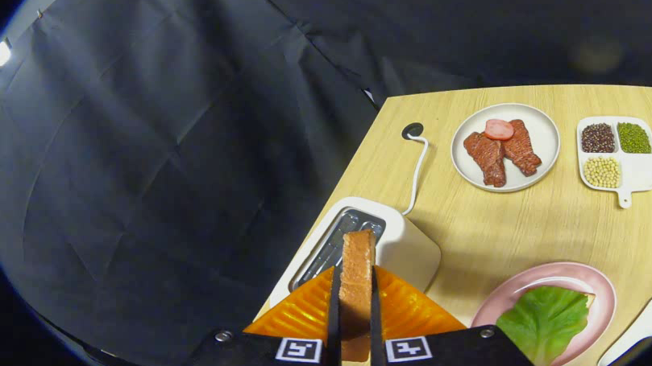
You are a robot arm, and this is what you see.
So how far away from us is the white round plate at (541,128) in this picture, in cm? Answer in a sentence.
The estimated depth of the white round plate at (541,128) from the camera is 35.1 centimeters.
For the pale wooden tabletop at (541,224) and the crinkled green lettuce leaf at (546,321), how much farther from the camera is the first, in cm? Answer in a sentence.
Compared with the crinkled green lettuce leaf at (546,321), the pale wooden tabletop at (541,224) is farther from the lens by 10.2 centimeters.
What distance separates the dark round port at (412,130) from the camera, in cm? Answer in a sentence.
The range from the camera to the dark round port at (412,130) is 59.9 centimeters.
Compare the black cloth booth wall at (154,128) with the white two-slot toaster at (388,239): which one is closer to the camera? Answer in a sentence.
Of the black cloth booth wall at (154,128) and the white two-slot toaster at (388,239), the shallower in depth is the white two-slot toaster.
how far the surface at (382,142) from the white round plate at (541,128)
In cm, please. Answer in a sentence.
A string stretched from the surface at (382,142) to the white round plate at (541,128) would measure 38.3 centimeters.
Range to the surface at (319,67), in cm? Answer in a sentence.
The z-distance from the camera to the surface at (319,67) is 90.8 centimeters.
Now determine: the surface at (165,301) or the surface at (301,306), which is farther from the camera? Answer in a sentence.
For the surface at (165,301) versus the surface at (301,306), the deeper object is the surface at (165,301).
